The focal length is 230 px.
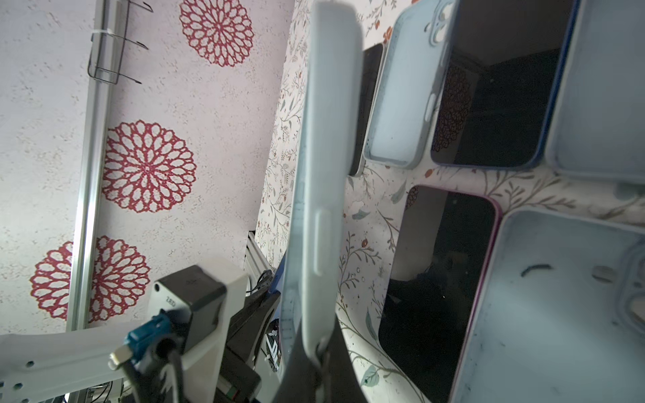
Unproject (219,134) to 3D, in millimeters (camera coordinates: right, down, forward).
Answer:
(-276, -161, 620)

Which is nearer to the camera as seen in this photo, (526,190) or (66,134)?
(526,190)

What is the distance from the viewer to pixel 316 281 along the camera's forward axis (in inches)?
2.50

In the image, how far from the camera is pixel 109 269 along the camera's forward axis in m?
0.56

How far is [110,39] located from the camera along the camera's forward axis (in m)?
0.46

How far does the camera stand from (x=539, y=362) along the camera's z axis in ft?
0.41

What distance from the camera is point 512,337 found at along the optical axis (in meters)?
0.14

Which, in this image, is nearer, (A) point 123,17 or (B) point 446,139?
(B) point 446,139

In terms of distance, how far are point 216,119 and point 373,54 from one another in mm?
484

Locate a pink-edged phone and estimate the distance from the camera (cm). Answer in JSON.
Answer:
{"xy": [439, 278], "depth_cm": 17.3}

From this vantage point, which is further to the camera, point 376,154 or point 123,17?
point 123,17

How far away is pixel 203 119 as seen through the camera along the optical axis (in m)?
0.59

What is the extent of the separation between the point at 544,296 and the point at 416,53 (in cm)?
21.2

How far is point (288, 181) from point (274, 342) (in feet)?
0.99

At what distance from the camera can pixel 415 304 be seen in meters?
0.19

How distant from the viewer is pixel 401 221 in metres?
0.22

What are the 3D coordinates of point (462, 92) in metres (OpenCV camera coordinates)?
(0.111, -0.075, 0.174)

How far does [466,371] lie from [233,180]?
2.094 ft

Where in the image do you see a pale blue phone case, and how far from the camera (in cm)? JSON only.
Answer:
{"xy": [324, 139], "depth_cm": 5.5}
